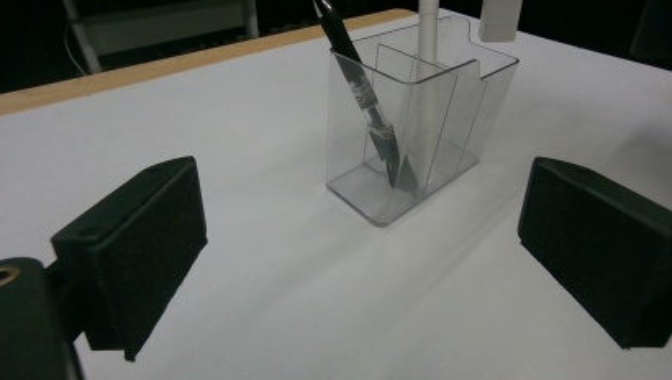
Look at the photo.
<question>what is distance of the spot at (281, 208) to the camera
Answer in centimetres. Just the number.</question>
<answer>24.9</answer>
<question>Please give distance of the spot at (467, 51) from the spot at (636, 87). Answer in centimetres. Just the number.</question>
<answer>31.1</answer>
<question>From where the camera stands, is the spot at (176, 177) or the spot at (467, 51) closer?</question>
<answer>spot at (176, 177)</answer>
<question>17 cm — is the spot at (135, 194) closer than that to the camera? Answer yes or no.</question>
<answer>yes</answer>
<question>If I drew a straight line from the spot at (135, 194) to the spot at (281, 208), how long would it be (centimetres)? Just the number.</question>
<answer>17.9</answer>
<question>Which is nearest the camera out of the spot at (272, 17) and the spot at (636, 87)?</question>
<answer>spot at (636, 87)</answer>
